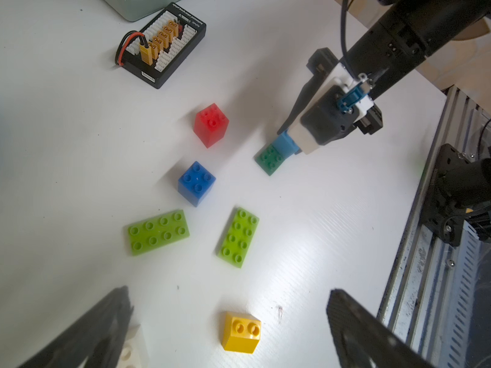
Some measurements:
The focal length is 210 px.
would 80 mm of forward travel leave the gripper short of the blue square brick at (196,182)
yes

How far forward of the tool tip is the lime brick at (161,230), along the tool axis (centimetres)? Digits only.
12.1

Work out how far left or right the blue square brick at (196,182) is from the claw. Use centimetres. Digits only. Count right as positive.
-3.7

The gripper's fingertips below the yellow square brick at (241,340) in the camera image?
no

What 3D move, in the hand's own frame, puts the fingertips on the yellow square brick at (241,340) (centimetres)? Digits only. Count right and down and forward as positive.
(1.2, 13.5, 5.4)

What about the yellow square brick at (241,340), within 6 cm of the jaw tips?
no

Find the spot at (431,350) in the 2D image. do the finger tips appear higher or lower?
higher

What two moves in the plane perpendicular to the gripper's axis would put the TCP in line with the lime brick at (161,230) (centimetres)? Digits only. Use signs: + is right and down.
(-7.6, 6.2)

